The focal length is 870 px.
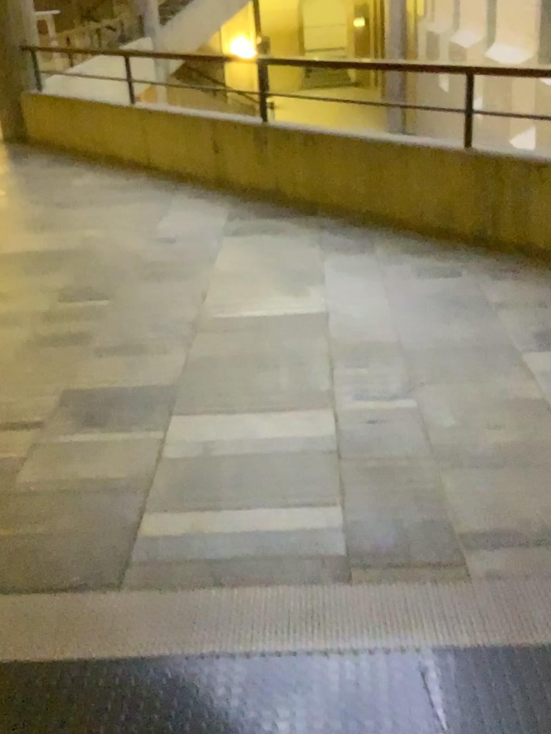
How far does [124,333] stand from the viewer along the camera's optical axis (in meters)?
3.82

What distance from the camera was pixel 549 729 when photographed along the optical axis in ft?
5.64

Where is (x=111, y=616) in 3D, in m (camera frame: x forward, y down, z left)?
(2.11, 0.60, 0.40)

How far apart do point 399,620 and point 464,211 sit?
10.6 feet

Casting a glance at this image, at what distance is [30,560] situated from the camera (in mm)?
2377

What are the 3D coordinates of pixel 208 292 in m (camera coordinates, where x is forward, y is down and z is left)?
(4.23, -0.36, 0.32)

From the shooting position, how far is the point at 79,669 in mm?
1963

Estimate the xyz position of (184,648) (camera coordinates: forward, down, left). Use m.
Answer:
(2.00, 0.65, 0.21)

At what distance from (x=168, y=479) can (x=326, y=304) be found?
1537 millimetres

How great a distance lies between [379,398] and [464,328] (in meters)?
0.73

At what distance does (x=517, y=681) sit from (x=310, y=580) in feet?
1.90

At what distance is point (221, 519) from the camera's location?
250cm

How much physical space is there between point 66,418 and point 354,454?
1063 mm

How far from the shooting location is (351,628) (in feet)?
6.71

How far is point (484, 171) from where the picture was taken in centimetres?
472

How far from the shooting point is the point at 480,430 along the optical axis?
2.87 meters

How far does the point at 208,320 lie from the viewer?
12.8 ft
